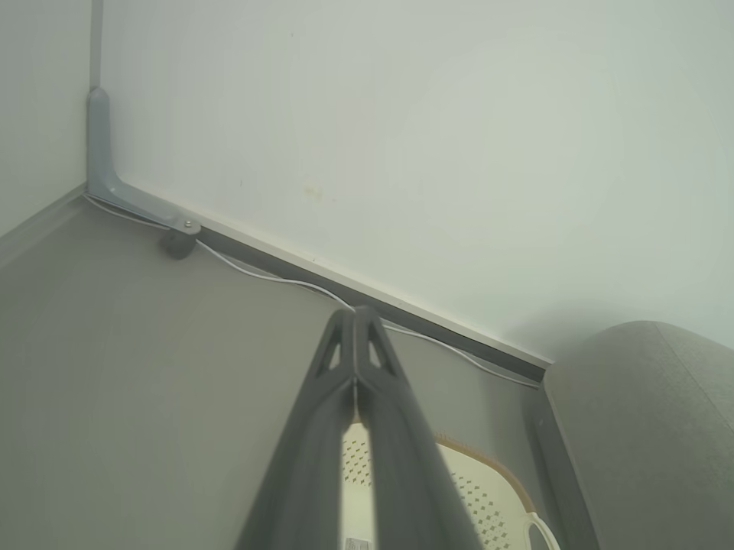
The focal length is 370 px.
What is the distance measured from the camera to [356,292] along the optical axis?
0.812 metres

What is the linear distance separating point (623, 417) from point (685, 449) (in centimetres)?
9.7

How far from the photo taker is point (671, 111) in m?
0.550

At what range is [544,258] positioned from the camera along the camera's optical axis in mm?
728

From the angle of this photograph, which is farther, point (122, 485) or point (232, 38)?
point (232, 38)

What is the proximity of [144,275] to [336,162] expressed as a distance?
0.400 m

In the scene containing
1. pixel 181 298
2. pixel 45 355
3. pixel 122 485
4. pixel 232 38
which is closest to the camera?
pixel 122 485

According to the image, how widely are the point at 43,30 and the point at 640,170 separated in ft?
2.901

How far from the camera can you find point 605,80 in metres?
0.538

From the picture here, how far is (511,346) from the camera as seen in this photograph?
0.873 meters

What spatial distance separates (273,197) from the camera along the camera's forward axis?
71.0 centimetres

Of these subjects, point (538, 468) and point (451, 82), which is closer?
point (451, 82)

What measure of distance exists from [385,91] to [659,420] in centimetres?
62.5

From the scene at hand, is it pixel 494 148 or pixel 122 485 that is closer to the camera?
pixel 122 485

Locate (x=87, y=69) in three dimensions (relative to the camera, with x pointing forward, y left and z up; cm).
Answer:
(55.2, 42.5, 31.4)

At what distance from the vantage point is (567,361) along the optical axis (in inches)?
27.87

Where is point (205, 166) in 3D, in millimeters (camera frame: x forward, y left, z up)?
(686, 297, 200)

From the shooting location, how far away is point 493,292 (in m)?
0.792

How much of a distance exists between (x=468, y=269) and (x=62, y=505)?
720mm

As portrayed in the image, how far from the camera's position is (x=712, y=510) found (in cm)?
39.7

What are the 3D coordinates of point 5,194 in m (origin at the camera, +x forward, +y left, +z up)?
(0.496, 0.506, 0.114)

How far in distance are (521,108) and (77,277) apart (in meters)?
0.763

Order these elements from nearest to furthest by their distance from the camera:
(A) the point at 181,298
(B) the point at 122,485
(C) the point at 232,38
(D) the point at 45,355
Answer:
(B) the point at 122,485, (D) the point at 45,355, (C) the point at 232,38, (A) the point at 181,298
